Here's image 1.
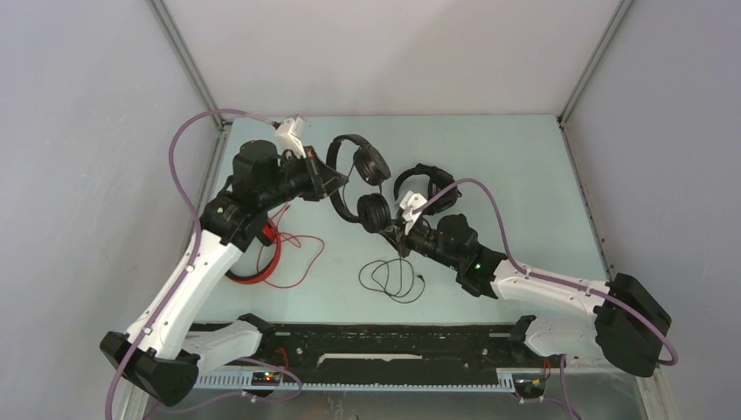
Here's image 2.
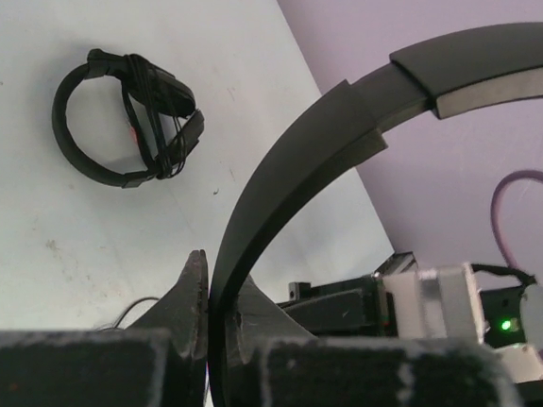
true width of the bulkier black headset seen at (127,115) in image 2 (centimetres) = 16.3
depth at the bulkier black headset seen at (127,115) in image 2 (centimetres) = 51.7
